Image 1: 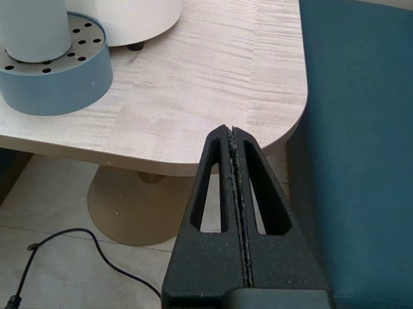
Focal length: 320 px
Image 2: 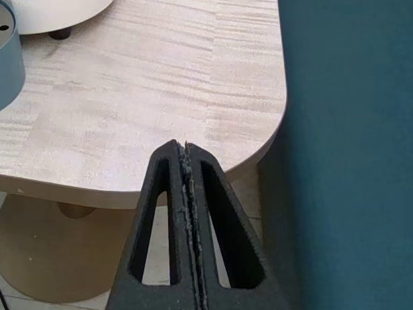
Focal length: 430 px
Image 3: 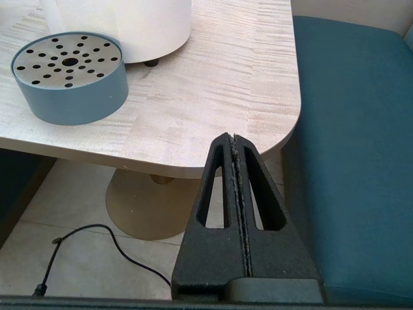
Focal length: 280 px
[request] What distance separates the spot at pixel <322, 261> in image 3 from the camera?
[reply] Roughly 23 inches.
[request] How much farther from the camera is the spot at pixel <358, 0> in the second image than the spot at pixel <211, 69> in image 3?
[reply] 33 inches.
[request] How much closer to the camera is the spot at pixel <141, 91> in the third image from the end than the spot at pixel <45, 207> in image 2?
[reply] 28 inches.
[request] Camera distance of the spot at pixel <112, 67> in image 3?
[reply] Roughly 12 inches.
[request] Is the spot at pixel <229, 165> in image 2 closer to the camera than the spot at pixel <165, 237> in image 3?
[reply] Yep.
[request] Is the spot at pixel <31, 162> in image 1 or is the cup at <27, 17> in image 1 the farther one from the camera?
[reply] The spot at pixel <31, 162> in image 1.
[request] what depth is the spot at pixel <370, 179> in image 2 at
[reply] Roughly 31 inches.
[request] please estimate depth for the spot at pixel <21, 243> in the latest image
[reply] Roughly 37 inches.
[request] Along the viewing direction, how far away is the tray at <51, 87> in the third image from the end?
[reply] Roughly 12 inches.
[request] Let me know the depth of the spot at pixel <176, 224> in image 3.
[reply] Roughly 39 inches.
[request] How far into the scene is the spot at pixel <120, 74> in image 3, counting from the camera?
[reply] Roughly 13 inches.
